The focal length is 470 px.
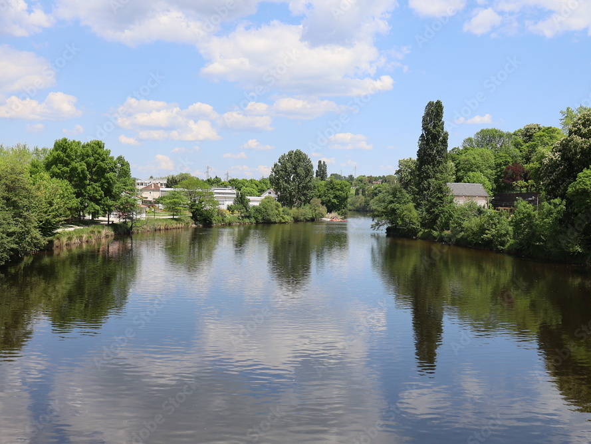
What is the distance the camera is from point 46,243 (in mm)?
46262

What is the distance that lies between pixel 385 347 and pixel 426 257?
33741 mm

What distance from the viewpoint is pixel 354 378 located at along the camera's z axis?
1738cm

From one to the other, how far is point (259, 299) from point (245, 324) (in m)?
5.93

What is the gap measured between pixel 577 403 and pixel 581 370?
341cm

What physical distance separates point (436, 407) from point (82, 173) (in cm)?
5970

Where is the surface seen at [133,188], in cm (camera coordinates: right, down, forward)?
(-2670, -557, 7817)

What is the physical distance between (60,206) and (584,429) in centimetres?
4962

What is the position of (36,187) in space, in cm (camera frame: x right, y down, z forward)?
(-2519, -335, 4624)

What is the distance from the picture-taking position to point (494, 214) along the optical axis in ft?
188

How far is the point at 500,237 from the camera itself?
182 feet

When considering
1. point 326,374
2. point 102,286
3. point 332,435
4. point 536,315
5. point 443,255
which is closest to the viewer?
point 332,435

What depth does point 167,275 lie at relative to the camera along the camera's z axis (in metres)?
38.0

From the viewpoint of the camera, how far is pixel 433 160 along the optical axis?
7215 centimetres

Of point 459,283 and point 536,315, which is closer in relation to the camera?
point 536,315

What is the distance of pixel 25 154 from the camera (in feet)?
252

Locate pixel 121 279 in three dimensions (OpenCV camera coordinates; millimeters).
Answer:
(-13156, 4341, 36017)

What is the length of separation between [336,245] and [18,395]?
5184 centimetres

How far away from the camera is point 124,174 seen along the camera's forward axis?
256 feet

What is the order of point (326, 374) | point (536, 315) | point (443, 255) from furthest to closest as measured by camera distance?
point (443, 255), point (536, 315), point (326, 374)

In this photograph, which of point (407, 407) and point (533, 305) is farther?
point (533, 305)

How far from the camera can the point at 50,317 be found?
24794 millimetres

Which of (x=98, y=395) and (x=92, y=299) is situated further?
(x=92, y=299)
